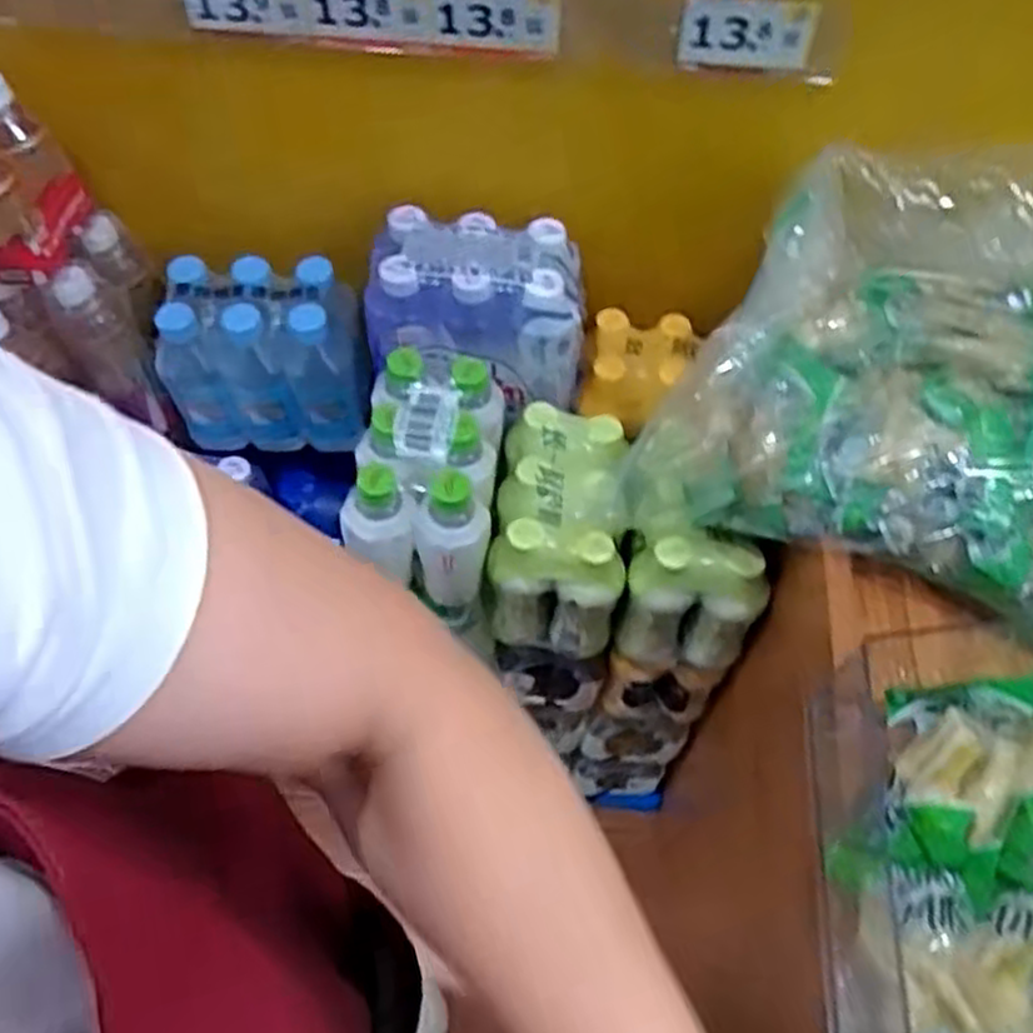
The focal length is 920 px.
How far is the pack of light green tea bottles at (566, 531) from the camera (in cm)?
80.5
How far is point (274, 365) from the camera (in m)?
0.78
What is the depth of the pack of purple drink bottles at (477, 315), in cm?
78.7
